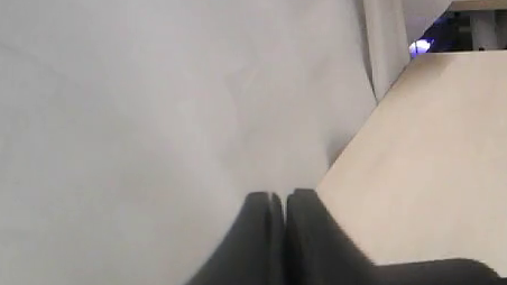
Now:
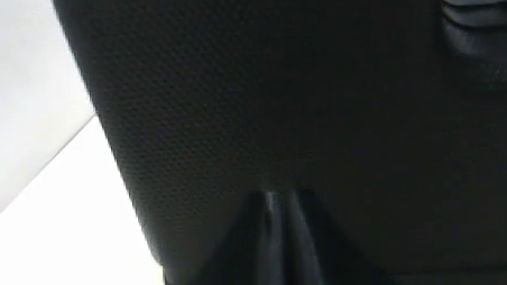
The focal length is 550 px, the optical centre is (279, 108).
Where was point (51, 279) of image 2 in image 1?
out of view
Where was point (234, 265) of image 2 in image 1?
on the gripper
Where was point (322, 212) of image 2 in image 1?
on the gripper
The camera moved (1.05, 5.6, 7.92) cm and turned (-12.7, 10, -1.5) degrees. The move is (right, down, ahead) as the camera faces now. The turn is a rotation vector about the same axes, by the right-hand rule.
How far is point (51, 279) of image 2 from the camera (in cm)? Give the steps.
Same point in image 1: out of view, so can't triangulate
Depth by eye ≈ 32.1 cm
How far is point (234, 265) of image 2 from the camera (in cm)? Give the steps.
Same point in image 1: it moves with the camera, so can't triangulate
Depth by eye ≈ 8.4 cm
